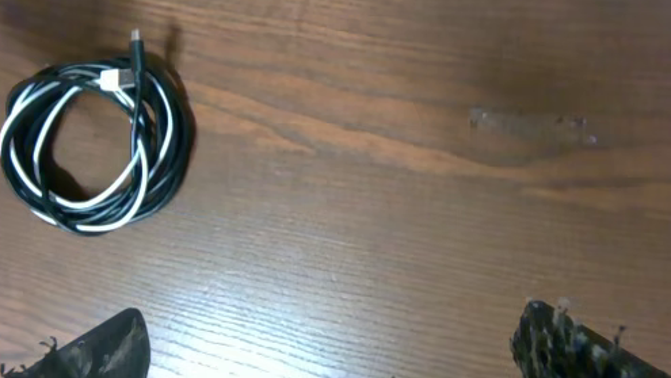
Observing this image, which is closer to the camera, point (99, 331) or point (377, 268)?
point (99, 331)

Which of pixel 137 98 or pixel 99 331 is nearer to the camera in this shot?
pixel 99 331

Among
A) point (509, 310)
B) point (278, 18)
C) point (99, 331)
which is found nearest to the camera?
point (99, 331)

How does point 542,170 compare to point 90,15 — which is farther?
point 90,15

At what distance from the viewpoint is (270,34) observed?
0.31 metres

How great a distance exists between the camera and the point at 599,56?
11.56 inches

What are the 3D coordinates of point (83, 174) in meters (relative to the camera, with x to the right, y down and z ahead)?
(-0.186, -0.011, 0.317)

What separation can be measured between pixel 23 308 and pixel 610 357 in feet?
1.22

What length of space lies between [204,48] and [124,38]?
0.06 m

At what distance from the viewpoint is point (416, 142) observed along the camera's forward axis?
29.9 centimetres

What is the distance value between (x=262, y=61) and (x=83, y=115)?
0.14 meters

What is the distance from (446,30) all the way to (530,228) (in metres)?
0.14

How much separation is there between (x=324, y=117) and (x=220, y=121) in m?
0.07

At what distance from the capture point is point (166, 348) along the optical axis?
30.3 centimetres

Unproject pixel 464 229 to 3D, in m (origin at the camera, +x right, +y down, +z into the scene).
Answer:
(0.085, 0.027, 0.292)

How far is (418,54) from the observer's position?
0.996 feet

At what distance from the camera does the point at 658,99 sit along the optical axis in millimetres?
289

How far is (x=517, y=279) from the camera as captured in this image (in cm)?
28.7

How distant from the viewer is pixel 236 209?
12.05 inches

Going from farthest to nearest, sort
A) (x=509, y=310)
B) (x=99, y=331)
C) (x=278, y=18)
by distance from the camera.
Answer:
1. (x=278, y=18)
2. (x=509, y=310)
3. (x=99, y=331)

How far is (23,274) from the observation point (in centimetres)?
31.5

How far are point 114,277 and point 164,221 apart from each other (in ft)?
0.18

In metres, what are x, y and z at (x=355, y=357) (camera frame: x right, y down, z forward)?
(0.013, 0.112, 0.292)
